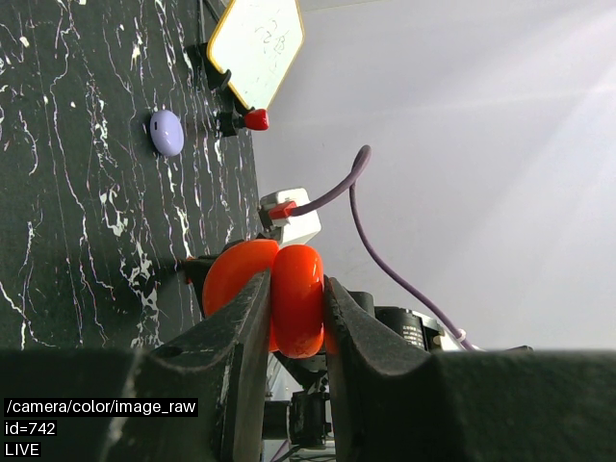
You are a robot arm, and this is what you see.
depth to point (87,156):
29.4cm.
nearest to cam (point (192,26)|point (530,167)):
Point (192,26).
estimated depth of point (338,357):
8.8cm.
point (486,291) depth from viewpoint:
83.9cm.
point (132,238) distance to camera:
34.6cm.
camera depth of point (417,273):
85.6cm.
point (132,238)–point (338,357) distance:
30.6cm.
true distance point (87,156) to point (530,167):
83.0cm.
